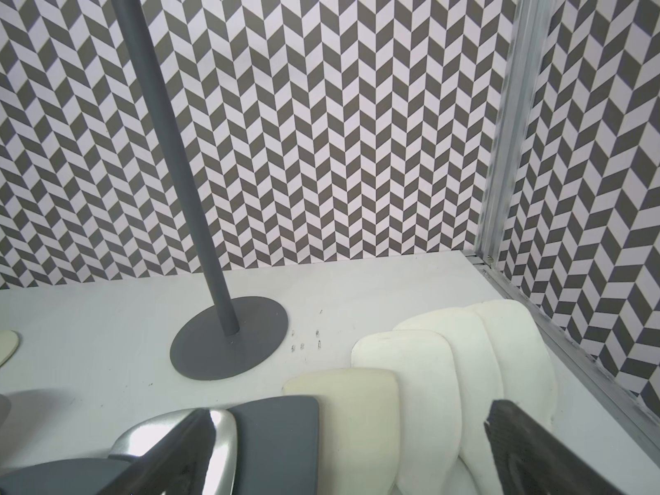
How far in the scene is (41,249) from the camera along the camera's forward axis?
0.514m

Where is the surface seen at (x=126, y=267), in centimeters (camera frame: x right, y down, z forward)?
(-41.0, 3.8, 54.5)

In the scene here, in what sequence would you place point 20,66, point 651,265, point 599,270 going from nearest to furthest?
1. point 651,265
2. point 599,270
3. point 20,66

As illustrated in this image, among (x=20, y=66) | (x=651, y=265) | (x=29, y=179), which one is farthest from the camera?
(x=29, y=179)

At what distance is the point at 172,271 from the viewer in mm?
556

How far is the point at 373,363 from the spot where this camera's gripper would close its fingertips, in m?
0.148

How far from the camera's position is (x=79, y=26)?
1.245ft

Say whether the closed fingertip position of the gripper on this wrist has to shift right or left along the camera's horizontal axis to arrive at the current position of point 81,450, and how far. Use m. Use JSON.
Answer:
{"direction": "left", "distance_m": 0.263}

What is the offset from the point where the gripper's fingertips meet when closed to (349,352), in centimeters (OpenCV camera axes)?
(2.1, 6.4, 23.7)

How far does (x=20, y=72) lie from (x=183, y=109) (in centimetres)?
22.0

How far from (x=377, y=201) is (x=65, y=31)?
51.9 cm

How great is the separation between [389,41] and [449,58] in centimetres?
9.6

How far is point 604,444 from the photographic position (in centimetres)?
25.1

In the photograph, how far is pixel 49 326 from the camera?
0.468 metres

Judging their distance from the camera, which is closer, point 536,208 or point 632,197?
point 632,197

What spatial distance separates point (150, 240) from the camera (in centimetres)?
52.4

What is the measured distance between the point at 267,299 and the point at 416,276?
0.238m

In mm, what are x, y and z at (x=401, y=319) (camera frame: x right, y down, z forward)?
(94, 89, 368)

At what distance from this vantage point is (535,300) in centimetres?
44.7

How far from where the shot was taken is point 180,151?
0.871 feet

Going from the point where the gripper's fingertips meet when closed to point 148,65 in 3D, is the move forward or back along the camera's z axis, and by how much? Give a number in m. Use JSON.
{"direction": "forward", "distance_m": 0.139}

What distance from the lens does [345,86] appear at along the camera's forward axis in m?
0.457

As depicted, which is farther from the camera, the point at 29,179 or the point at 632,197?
the point at 29,179

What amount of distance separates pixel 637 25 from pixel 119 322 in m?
0.740

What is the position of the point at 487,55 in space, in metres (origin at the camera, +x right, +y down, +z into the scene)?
(0.237, -0.271, 0.430)

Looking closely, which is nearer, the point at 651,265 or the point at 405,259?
the point at 651,265

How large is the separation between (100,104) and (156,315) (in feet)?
1.037
